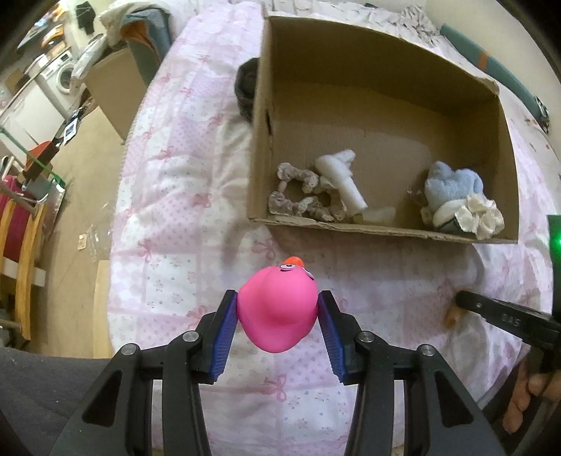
Q1. in the picture how much farther away the surface at [359, 247] is than the surface at [324, 387]
Use centimeters. Use a full sentence.
A1. How much farther the surface at [359, 247] is than the surface at [324, 387] from the camera: 4.6 cm.

Q2. in the picture how much farther away the surface at [437, 253] is than the surface at [265, 404]
Use centimeters. Use a full sentence.
A2. How much farther the surface at [437, 253] is than the surface at [265, 404] from the camera: 5.3 cm.

Q3. Depth reading at the surface at [316, 417]? Use centimeters. Tell me briefly.
A3. The depth at the surface at [316, 417] is 13.0 cm.

Q4. What's the range from the camera to the surface at [220, 259]? Use centimeters. Use a full sentence.
A4. Looking through the camera, the surface at [220, 259] is about 18.6 cm away.

Q5. Report the point-to-point distance between the surface at [316, 417] and the surface at [359, 247]. Use centimeters. Use a full sentence.
A5. The estimated distance from the surface at [359, 247] to the surface at [316, 417] is 15.9 cm.

Q6. From the viewpoint of this shot, is the surface at [267, 255] under 30 cm away?
A6. yes

Q7. how far is the surface at [324, 387] from the surface at [267, 255] in real life
Use centimeters. Use a full sentence.
A7. Between the surface at [267, 255] and the surface at [324, 387], the distance is 12.7 cm.

